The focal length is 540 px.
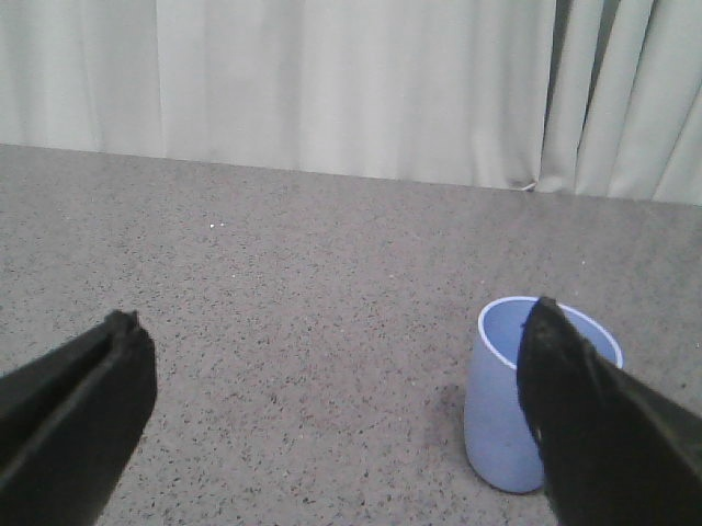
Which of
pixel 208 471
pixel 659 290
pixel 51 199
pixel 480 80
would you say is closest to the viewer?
pixel 208 471

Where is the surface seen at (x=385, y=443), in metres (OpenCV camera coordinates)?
(0.023, 0.137, 0.363)

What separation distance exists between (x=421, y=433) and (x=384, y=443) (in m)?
0.029

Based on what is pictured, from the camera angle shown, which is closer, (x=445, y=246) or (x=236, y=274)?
(x=236, y=274)

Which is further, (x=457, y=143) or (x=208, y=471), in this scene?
(x=457, y=143)

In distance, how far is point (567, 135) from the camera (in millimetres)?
738

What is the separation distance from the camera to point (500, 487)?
1.103 feet

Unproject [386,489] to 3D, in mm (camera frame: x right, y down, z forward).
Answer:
(21, 154, 332)

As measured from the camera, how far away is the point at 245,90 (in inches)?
27.61

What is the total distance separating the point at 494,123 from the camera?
742 millimetres

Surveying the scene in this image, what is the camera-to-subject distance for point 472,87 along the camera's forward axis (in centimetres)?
71.4

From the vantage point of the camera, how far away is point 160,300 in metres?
0.473

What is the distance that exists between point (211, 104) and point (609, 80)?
1.712ft

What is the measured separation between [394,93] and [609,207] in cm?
34.0

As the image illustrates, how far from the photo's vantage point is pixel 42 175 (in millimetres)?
667

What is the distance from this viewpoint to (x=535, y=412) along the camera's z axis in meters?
0.098

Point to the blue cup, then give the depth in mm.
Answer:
[507,421], 301 mm

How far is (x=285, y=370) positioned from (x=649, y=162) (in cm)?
62.6
